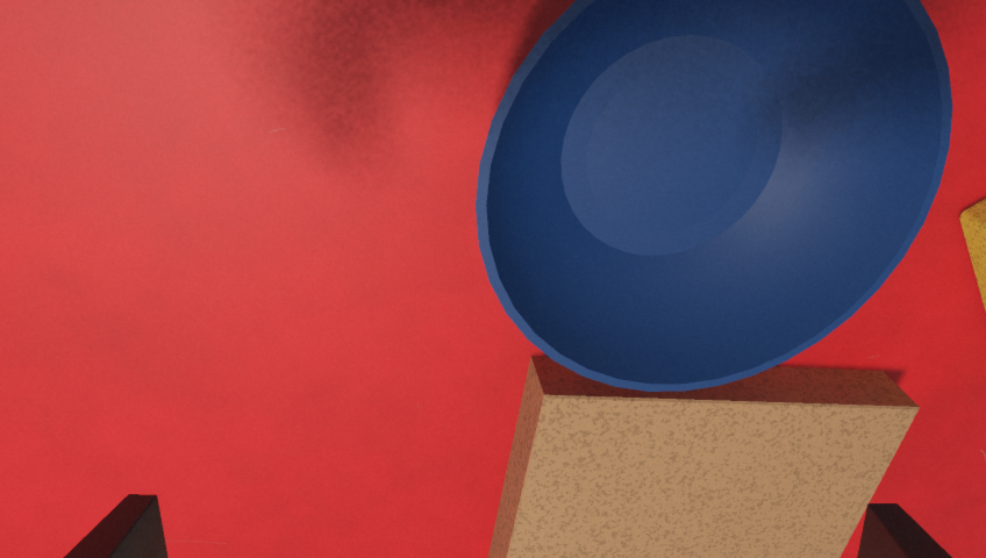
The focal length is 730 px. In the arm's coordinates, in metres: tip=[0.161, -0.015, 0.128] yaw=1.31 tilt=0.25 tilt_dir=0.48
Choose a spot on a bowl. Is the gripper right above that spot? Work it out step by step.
Bowl: at (709, 179)
Where the gripper would land: (433, 178)
Offset right in the picture ≈ 0.092 m
Offset up in the picture ≈ -0.006 m
Picture right, in the arm's axes = (cos(yaw), sin(yaw)) = (cos(1.31), sin(1.31)) = (0.258, 0.966)
Picture up, in the arm's axes = (-sin(yaw), cos(yaw)) = (-0.966, 0.258)
Move = offset right × picture right + offset up × picture up = 0.092 × (0.258, 0.966) + (-0.006) × (-0.966, 0.258) = (0.030, 0.087) m
Target = tip + move = (0.161, -0.015) + (0.030, 0.087) = (0.191, 0.072) m
Distance to move = √(0.030² + 0.087²) = 0.092 m
Lined up (within 0.02 m)? 0.092 ≥ 0.02, so no
